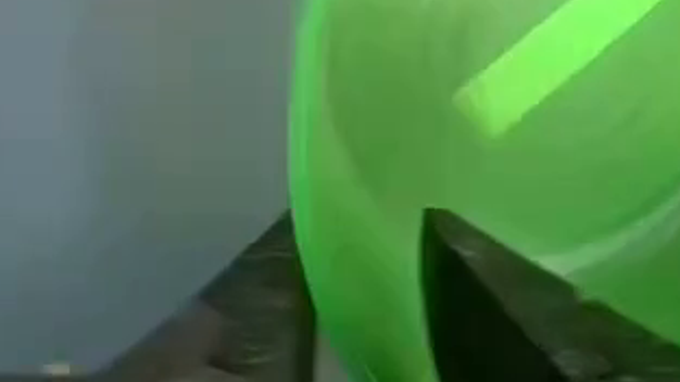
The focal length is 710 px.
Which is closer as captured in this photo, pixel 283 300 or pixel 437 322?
pixel 283 300

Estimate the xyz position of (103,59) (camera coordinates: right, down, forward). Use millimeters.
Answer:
(-39, -22, 112)

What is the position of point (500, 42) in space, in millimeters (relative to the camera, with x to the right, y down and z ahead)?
(29, -27, 126)

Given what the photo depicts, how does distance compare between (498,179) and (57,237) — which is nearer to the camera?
(57,237)

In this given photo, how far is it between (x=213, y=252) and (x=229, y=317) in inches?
2.07

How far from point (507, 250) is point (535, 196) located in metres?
0.046

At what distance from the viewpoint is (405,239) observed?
121mm

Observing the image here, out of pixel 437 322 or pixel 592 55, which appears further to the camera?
pixel 592 55

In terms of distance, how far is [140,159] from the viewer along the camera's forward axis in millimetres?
115

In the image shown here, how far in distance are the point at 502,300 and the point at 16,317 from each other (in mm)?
71

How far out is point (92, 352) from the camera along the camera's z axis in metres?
0.111

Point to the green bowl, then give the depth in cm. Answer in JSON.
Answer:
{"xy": [622, 70], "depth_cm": 13.3}

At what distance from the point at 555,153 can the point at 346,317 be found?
0.175 feet

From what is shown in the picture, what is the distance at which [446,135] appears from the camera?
0.126 metres

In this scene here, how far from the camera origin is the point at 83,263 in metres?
0.110

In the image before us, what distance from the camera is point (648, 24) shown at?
0.133 m

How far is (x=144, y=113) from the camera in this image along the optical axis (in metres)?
0.116

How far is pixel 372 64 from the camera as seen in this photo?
0.118 metres
